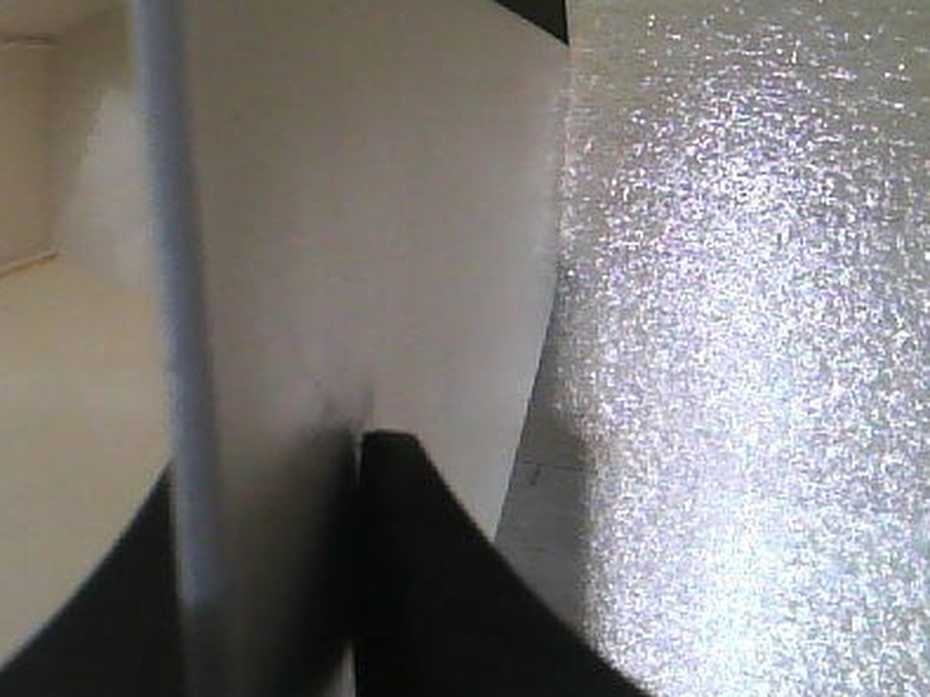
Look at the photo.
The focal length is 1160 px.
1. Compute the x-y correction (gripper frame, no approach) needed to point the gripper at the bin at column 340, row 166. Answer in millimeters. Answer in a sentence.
To line the gripper up with the bin at column 340, row 166 in its own frame, it should move 4 millimeters to the right and 35 millimeters up.
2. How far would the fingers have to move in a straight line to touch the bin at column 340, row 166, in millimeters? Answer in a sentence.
The bin at column 340, row 166 is located 36 millimeters from the end effector's fingertips.
